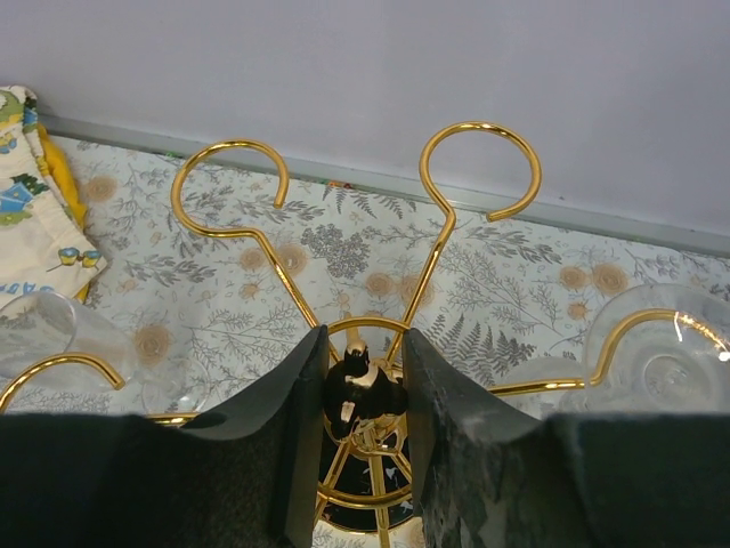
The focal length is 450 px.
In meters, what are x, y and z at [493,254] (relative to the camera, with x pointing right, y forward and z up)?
(0.141, 0.507, 0.029)

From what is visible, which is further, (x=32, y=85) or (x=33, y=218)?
(x=32, y=85)

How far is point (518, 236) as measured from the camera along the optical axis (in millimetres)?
515

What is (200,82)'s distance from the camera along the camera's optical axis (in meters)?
0.483

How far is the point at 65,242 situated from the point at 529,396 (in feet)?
1.673

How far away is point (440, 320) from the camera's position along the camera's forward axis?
18.80 inches

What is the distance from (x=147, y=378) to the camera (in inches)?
17.90

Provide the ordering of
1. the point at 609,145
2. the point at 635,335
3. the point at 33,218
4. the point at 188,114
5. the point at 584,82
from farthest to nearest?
the point at 188,114, the point at 33,218, the point at 609,145, the point at 584,82, the point at 635,335

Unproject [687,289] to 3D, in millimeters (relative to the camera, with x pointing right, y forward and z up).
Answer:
(340, 472, -11)

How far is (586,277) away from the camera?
495 millimetres

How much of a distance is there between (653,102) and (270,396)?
43.9cm

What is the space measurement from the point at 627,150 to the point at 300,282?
365mm

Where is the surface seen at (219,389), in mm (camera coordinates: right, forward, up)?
(-151, 450, -112)

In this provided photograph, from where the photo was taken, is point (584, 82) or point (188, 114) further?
point (188, 114)

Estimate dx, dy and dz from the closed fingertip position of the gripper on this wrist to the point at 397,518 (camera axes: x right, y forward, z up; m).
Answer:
(0.025, 0.234, -0.189)

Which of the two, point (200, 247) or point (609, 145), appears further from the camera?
point (200, 247)

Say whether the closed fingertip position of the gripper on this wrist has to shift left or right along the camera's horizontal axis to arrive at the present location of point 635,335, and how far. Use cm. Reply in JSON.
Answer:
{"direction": "right", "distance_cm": 10.3}

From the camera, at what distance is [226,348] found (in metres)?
0.466

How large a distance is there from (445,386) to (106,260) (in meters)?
0.521

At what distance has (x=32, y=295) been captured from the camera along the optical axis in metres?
0.269

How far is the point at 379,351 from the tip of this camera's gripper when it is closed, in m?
0.321

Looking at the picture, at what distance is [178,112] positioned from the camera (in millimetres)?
538

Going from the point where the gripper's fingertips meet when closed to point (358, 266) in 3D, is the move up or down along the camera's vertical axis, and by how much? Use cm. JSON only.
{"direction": "up", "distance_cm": 3.3}

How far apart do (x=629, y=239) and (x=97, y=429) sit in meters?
0.587

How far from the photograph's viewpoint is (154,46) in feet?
1.466

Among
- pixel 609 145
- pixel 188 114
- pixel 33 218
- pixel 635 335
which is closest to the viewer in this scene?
pixel 635 335

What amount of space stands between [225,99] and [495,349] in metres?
0.404
